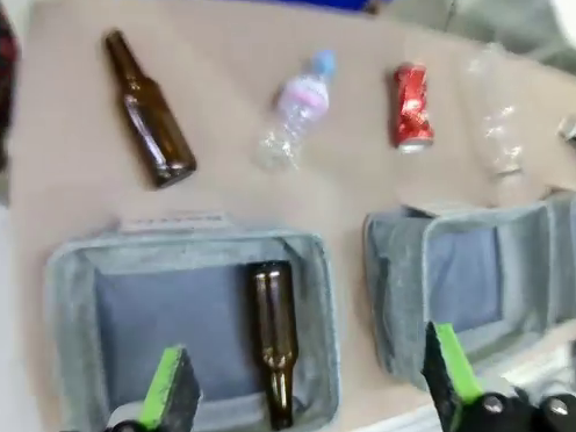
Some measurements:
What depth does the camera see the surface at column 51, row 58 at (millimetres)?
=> Around 429 mm.
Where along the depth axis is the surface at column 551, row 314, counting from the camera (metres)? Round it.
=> Around 0.56 m.
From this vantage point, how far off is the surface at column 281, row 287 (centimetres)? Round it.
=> Around 45 cm.
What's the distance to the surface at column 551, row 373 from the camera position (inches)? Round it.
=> Around 34 in.
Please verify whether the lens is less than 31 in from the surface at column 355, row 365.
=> Yes.
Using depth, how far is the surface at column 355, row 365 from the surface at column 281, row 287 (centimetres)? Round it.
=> Around 17 cm.
